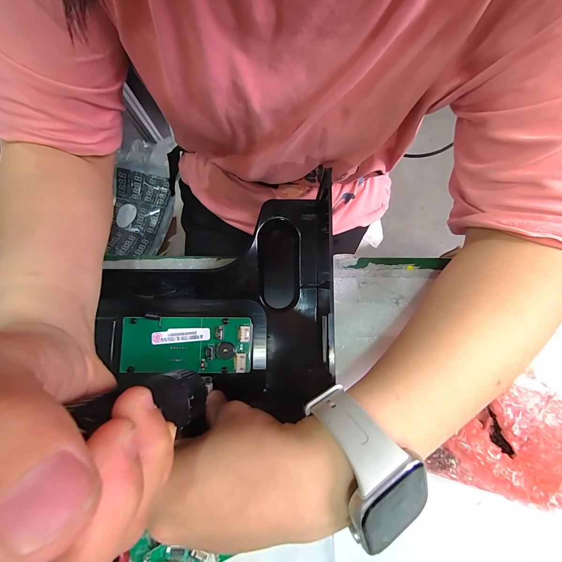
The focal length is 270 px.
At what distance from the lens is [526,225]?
0.571ft

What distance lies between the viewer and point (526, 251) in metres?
0.173

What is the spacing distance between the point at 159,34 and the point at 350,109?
0.141 metres

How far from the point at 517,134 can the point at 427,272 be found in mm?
117

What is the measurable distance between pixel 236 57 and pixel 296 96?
1.96 inches

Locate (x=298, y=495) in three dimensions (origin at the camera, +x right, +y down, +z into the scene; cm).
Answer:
(0.8, 9.5, 12.1)

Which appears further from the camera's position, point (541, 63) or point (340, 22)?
point (340, 22)

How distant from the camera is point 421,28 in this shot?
0.531 feet

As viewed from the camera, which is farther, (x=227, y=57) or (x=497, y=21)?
(x=227, y=57)

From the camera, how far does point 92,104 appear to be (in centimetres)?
21.7

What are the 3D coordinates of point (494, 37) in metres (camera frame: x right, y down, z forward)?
(0.124, -0.141, 0.158)

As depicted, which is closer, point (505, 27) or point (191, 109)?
point (505, 27)

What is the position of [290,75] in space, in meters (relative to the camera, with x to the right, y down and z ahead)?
(0.007, -0.150, 0.199)

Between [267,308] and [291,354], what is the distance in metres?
0.045

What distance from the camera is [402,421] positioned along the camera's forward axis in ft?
0.440

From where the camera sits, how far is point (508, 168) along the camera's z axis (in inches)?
6.92

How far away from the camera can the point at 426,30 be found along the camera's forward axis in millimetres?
162

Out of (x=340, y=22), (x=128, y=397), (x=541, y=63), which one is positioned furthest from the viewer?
(x=340, y=22)

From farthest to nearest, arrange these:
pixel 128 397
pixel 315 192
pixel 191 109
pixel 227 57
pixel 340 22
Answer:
pixel 315 192
pixel 191 109
pixel 227 57
pixel 340 22
pixel 128 397

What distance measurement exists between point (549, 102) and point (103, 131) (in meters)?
0.318

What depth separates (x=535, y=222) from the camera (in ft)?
0.566

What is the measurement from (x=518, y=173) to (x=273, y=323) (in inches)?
7.92

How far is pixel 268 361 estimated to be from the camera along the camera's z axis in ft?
0.783
